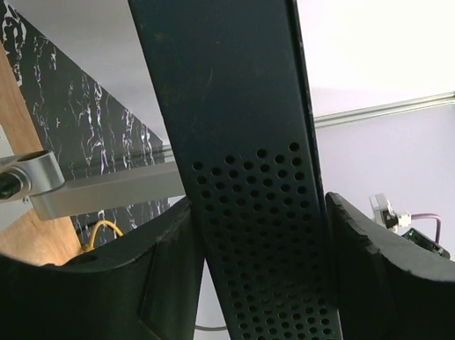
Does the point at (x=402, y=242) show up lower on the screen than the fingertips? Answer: Yes.
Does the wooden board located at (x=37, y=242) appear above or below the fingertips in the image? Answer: In the image, the wooden board located at (x=37, y=242) is below the fingertips.
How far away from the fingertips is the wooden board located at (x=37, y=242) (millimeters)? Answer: Around 374 mm, I'd say.
